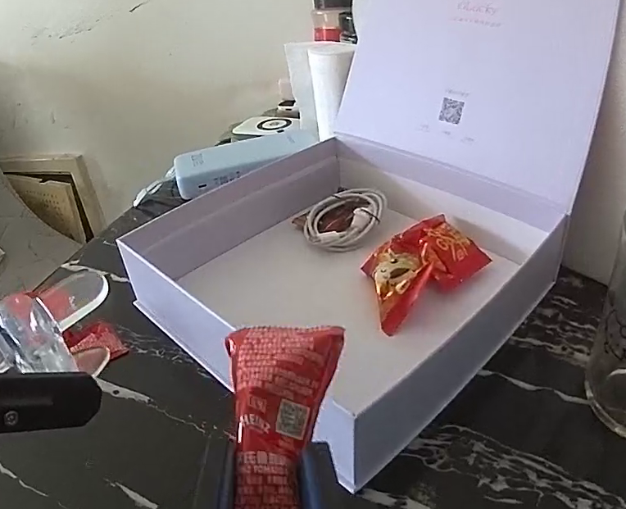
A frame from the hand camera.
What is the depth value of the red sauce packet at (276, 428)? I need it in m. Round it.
0.12 m

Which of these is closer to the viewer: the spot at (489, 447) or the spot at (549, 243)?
the spot at (489, 447)

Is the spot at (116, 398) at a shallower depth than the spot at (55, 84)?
yes

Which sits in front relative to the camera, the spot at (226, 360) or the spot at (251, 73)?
the spot at (226, 360)

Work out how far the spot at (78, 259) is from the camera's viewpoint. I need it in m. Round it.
0.43 m

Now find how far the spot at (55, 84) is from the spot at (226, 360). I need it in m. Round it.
0.85 m

